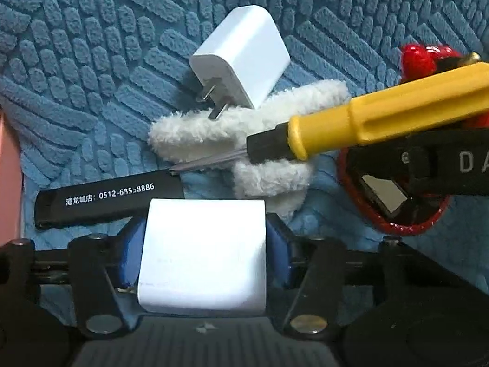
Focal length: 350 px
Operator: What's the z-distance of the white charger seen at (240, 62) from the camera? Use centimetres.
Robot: About 16.0 centimetres.
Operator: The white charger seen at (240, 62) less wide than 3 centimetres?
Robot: No.
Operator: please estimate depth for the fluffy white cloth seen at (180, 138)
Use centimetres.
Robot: About 17.5 centimetres.
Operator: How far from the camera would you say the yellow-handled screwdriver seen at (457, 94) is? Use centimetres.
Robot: About 10.5 centimetres.
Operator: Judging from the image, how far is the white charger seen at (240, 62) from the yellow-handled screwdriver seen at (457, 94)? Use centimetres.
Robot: About 9.7 centimetres.
